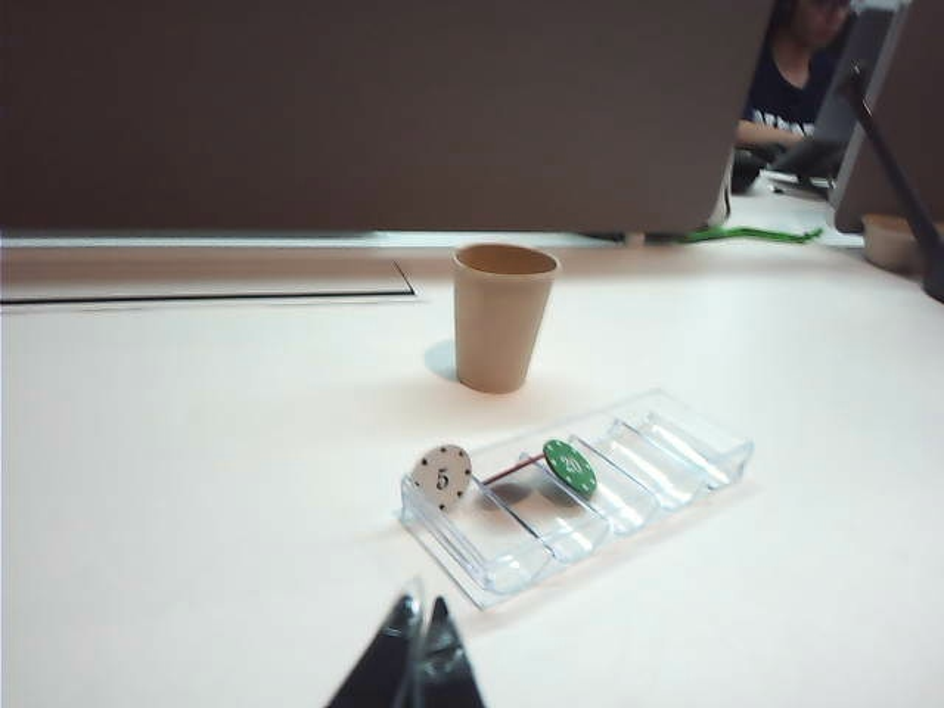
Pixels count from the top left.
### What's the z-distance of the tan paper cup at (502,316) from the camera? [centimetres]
44.2 cm

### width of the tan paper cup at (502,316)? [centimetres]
6.0 cm

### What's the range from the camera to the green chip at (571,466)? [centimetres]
37.9 cm

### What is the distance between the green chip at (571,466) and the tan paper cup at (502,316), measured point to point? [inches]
4.6 in

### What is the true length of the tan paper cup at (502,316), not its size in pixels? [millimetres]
109 mm

